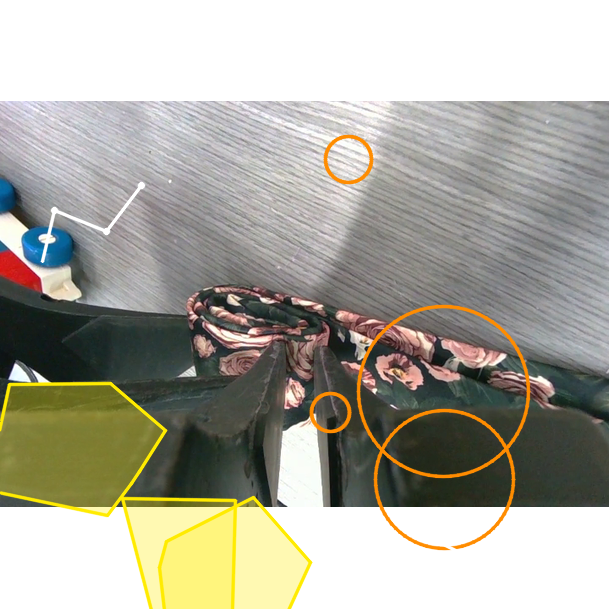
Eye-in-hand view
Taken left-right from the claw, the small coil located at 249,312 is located 21 mm to the left.
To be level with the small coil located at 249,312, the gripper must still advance 16 mm.
